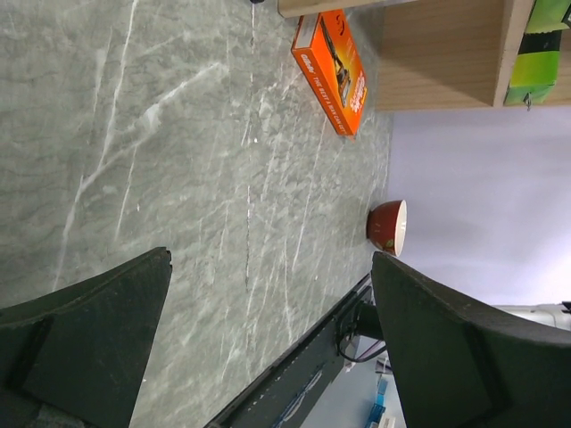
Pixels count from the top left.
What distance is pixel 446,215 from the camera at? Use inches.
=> 33.1 inches.
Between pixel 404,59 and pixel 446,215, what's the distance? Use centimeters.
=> 38.6 centimeters.
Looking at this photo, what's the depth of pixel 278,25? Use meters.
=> 0.344 meters.
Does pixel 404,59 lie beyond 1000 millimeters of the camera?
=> Nope.
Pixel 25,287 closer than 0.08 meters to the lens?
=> Nope.
